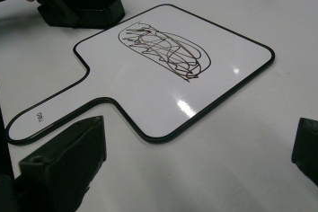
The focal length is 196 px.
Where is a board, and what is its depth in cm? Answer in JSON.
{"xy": [168, 71], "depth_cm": 20.0}
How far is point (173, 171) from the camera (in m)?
0.14
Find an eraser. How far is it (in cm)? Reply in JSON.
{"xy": [85, 11], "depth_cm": 26.8}
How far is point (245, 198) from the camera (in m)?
0.12
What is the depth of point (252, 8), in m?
0.27
